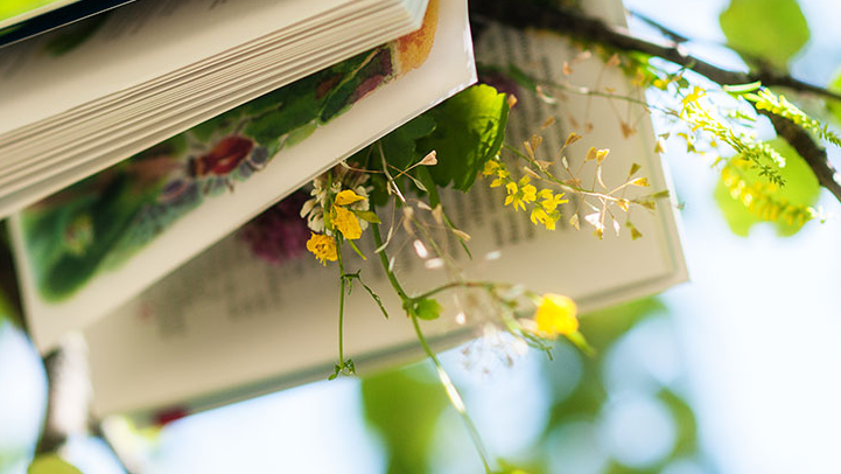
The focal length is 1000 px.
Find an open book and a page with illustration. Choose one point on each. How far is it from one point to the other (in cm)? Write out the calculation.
Open book: pixel (249, 130), depth: about 29.1 cm
Page with illustration: pixel (231, 167), depth: about 29.1 cm
Offset across the image: about 1.2 cm
Depth offset = 29.1 - 29.1 = 0.0 cm
Distance = sqrt(offset across the image^2 + depth offset^2) = sqrt(1.2^2 + 0.0^2) = 1.2 cm
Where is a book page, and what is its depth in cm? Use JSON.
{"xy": [145, 40], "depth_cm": 28.8}
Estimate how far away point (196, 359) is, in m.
0.357
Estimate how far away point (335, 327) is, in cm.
32.9
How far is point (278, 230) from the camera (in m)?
0.329
